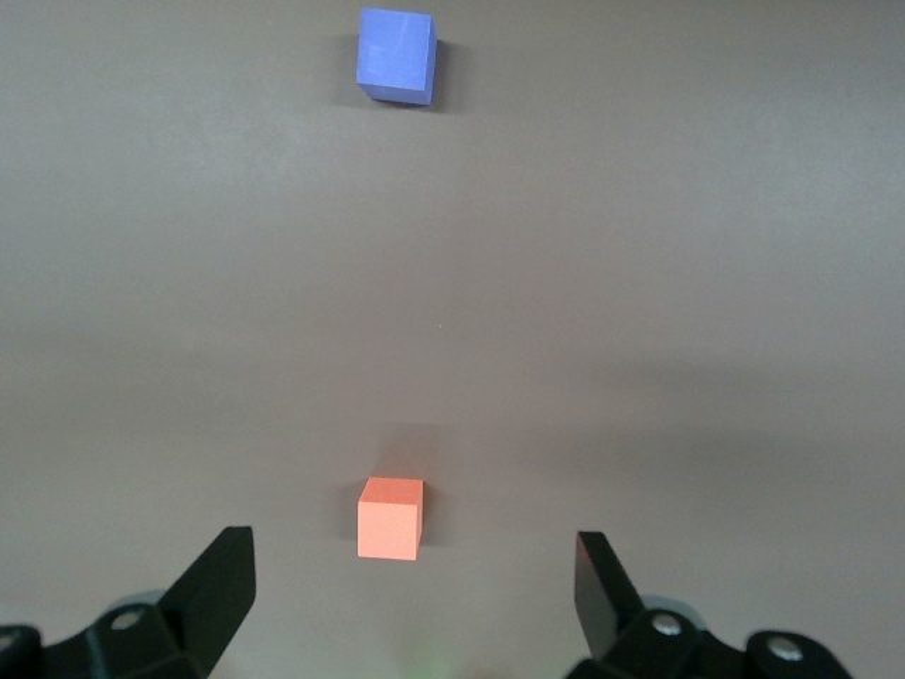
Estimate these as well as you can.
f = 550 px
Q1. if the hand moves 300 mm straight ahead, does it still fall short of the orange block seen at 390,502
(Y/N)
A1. Y

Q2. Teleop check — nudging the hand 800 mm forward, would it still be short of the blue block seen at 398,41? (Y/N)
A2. N

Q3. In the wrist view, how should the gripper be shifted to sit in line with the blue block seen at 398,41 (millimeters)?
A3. left 35 mm; up 278 mm

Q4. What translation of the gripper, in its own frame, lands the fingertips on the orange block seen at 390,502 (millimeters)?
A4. left 52 mm; down 151 mm; forward 383 mm

